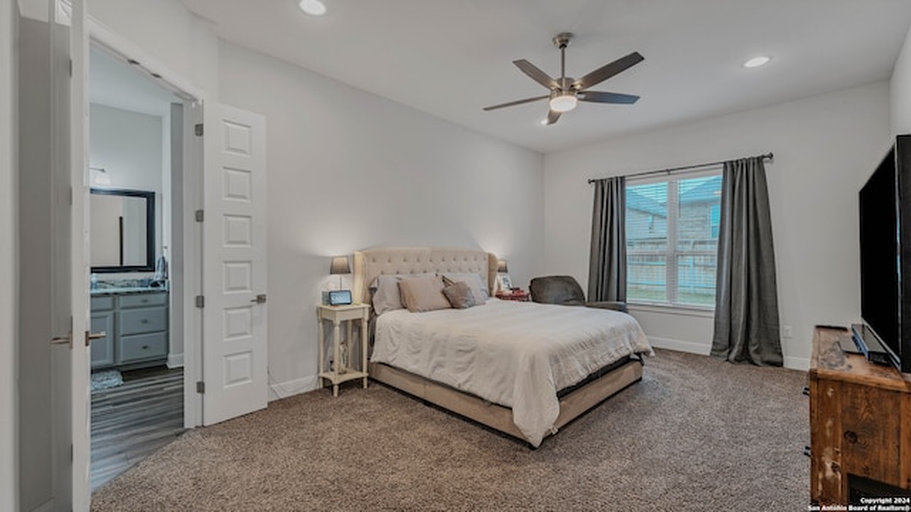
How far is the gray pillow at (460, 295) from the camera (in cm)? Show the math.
Endpoints: (443, 294), (472, 294)
Actual size ≈ 30.0 cm
Size in the image = 472 - 443 = 29 px
Focal length ≈ 400 px
Depth = focal length × actual size / size in the image = 400 × 30.0 / 29 = 413.8 cm
